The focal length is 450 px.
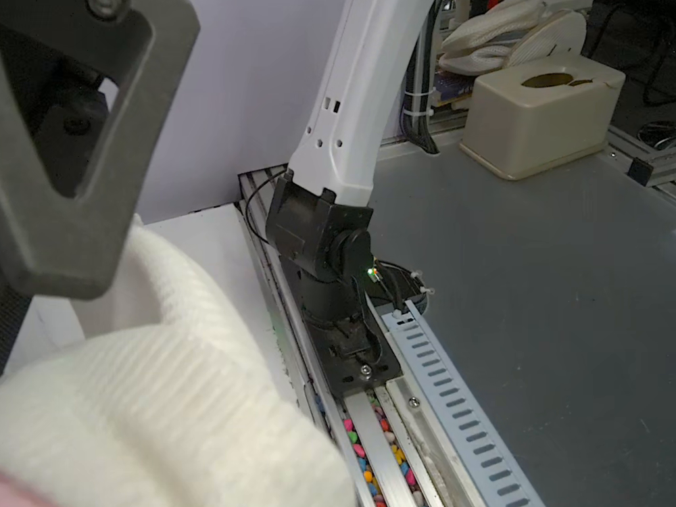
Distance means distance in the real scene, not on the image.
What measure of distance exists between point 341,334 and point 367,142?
187mm

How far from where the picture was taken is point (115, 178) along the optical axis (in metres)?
0.088

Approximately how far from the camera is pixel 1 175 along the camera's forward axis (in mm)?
69

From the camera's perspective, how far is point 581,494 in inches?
14.26

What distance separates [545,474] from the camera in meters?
0.373

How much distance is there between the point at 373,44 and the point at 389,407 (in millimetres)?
285

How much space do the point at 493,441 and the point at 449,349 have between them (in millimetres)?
96

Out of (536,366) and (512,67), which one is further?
(512,67)

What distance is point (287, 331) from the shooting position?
1.598ft

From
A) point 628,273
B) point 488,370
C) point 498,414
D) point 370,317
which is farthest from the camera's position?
point 628,273

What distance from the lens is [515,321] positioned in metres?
0.491

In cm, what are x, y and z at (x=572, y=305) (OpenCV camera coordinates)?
(24.7, 5.3, 50.8)

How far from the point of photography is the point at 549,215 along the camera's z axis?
24.58 inches

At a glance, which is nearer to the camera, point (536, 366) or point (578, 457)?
point (578, 457)

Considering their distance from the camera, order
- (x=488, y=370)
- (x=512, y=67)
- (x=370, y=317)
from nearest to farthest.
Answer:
(x=488, y=370) → (x=370, y=317) → (x=512, y=67)

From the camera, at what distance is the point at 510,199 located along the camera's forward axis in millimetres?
654

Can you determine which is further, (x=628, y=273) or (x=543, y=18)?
(x=543, y=18)

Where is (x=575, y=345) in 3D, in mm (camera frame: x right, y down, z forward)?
(232, 86, 469)

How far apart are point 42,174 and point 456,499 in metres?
0.372

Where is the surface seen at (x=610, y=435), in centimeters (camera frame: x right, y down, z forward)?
(22.7, 14.5, 39.8)

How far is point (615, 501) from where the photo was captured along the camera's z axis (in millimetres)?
358

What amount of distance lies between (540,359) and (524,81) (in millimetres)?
409

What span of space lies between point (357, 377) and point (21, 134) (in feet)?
1.264
